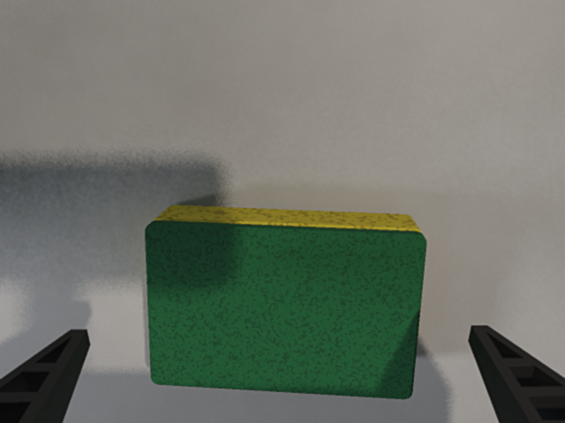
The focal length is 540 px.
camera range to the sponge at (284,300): 17.3 centimeters
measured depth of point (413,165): 18.8 centimeters
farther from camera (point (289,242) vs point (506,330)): point (506,330)
